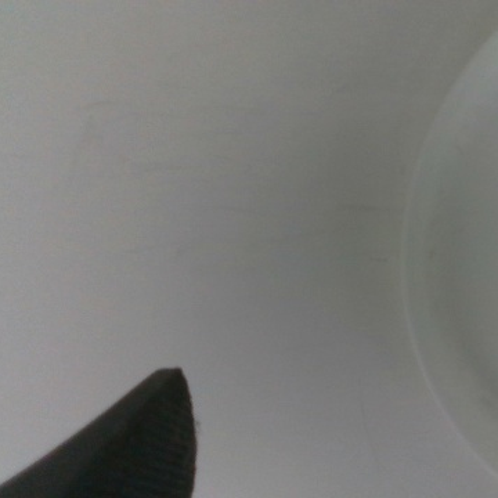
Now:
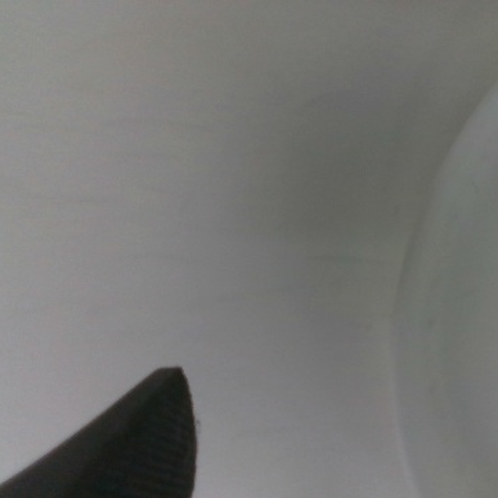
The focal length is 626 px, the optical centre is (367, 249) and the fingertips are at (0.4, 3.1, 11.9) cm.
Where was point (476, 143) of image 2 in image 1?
[456, 115]
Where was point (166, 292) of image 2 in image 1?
[233, 236]
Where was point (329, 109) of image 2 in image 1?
[352, 97]
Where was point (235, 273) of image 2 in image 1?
[285, 221]
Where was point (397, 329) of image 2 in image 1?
[406, 262]
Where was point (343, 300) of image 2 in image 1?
[365, 240]
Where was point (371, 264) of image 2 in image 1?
[385, 212]
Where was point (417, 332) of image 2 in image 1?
[421, 261]
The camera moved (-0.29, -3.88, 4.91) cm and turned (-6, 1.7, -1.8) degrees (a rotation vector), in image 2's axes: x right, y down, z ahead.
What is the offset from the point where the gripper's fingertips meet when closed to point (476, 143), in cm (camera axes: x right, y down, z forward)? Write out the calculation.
Match in image 1: (456, 115)
Lens distortion: small
Without the rotation = (456, 115) rotated by (6, -1.7, 1.8) degrees = (445, 48)
Shift in y = 48 − 143 = -95 px
Pixels from centre = 48 − 249 = -201 px
Depth = (focal length × move down − pixels from centre × move ahead) / shift = (626 × (-3.88) − (-201) × 4.91) / (-95) = (-2428.88 − (-986.91)) / (-95) = -1441.97 / (-95) = 15.2 cm
Right of the camera = (x − centre x) × depth / focal length = (476 − 367) × 15.2 / 626 = 2.6 cm
Down from the camera = (y − centre y) × depth / focal length = (143 − 249) × 15.2 / 626 = -2.6 cm
Offset = (right, down, depth) − fingertips = (2.6, -2.6, 15.2) − (0.4, 3.1, 11.9) = (2.2, -5.7, 3.3) cm
Between the fingers? no
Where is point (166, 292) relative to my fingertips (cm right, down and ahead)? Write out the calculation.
Match in image 1: (233, 236)
Lens distortion: small
Without the rotation = (233, 236) rotated by (6, -1.7, 1.8) degrees = (214, 165)
Shift in y = 165 − 292 = -127 px
Pixels from centre = 165 − 249 = -84 px
Depth = (focal length × move down − pixels from centre × move ahead) / shift = (626 × (-3.88) − (-84) × 4.91) / (-127) = (-2428.88 − (-412.44)) / (-127) = -2016.44 / (-127) = 15.9 cm
Right of the camera = (x − centre x) × depth / focal length = (166 − 367) × 15.9 / 626 = -5.1 cm
Down from the camera = (y − centre y) × depth / focal length = (292 − 249) × 15.9 / 626 = 1.1 cm
Offset = (right, down, depth) − fingertips = (-5.1, 1.1, 15.9) − (0.4, 3.1, 11.9) = (-5.5, -2.0, 4.0) cm
Between the fingers? no
